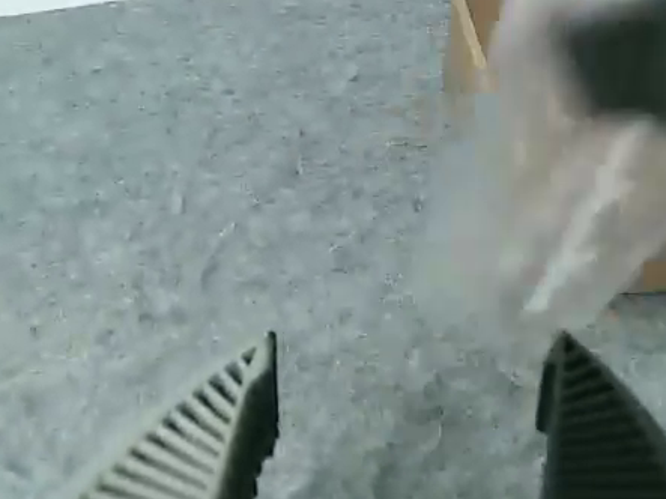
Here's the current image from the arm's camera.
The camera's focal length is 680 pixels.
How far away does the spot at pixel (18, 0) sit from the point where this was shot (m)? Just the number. 0.466
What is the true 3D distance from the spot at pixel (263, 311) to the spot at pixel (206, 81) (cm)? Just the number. 17.8
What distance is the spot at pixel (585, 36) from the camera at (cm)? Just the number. 8.8
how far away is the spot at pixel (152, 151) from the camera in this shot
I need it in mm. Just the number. 361
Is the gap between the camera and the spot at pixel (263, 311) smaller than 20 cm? nope
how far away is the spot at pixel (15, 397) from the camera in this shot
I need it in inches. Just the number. 10.5
